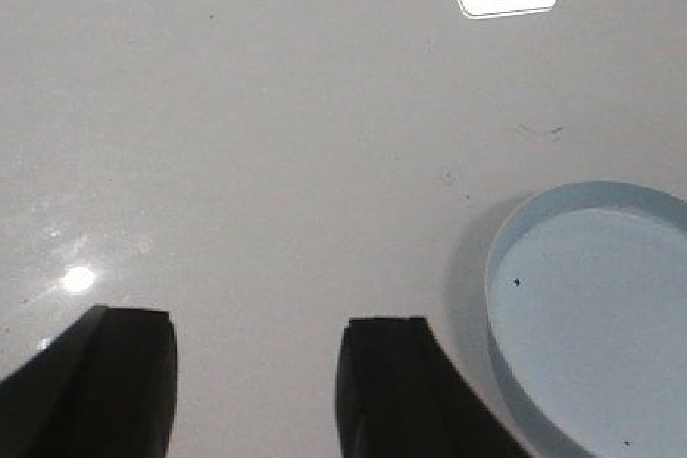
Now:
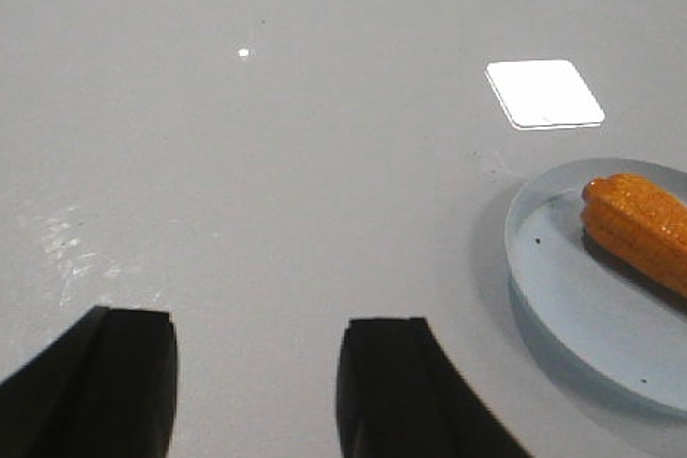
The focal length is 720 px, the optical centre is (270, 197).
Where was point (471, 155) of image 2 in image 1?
[444, 179]
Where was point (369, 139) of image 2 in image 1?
[337, 166]
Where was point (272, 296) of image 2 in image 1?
[242, 372]
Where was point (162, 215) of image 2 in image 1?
[117, 279]
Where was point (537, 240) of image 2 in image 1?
[516, 282]
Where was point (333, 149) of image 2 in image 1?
[298, 181]
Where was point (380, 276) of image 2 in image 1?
hidden
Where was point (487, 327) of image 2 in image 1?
hidden
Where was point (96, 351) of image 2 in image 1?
on the gripper
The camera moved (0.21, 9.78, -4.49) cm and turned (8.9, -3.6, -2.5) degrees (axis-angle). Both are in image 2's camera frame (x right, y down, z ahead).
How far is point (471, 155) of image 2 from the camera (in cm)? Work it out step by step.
Same point in image 1: (444, 179)
Lens distortion: small
Without the rotation = (444, 179) rotated by (-8.9, 3.6, 2.5) degrees = (493, 301)
Disparity in y = 301 − 155 = 146 px
Pixels from centre = 301 − 197 = 104 px
Depth = (focal length × move down − pixels from centre × move ahead) ÷ disparity = (720 × 9.78 − 104 × (-4.49)) ÷ 146 = (7041.6 − (-466.96)) ÷ 146 = 7508.56 ÷ 146 = 51.4 cm
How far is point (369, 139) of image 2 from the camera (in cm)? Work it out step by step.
Same point in image 1: (337, 166)
Lens distortion: small
Without the rotation = (337, 166) rotated by (-8.9, 3.6, 2.5) degrees = (382, 282)
Disparity in y = 282 − 139 = 143 px
Pixels from centre = 282 − 197 = 85 px
Depth = (focal length × move down − pixels from centre × move ahead) ÷ disparity = (720 × 9.78 − 85 × (-4.49)) ÷ 143 = (7041.6 − (-381.65)) ÷ 143 = 7423.25 ÷ 143 = 51.9 cm
